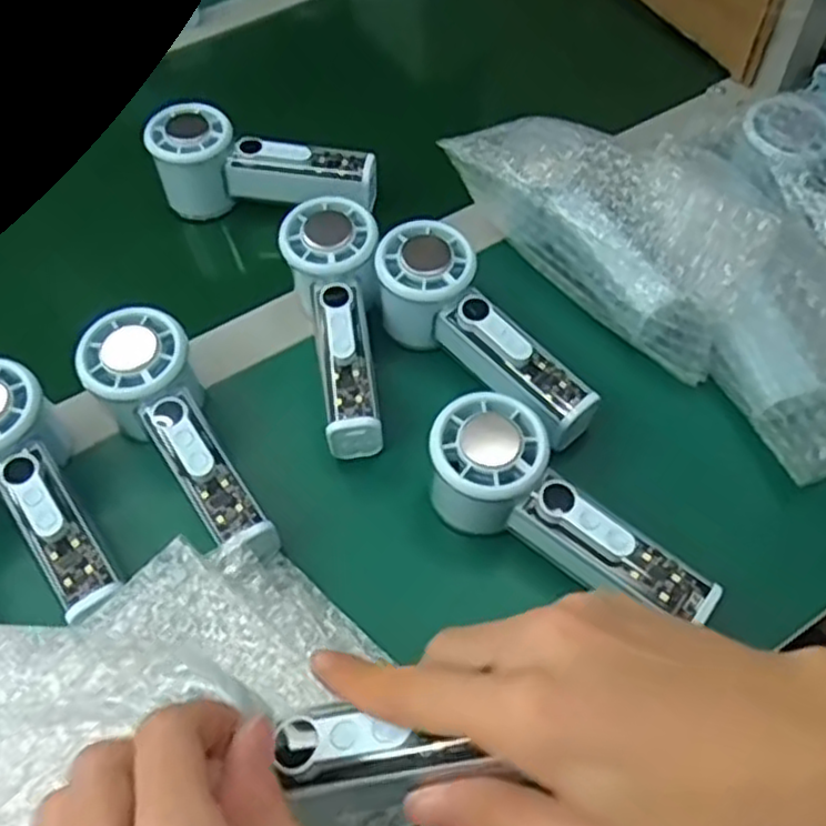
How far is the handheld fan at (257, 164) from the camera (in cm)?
54.0
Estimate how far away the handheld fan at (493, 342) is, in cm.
44.6
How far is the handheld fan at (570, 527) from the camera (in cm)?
39.3
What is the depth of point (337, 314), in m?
0.44
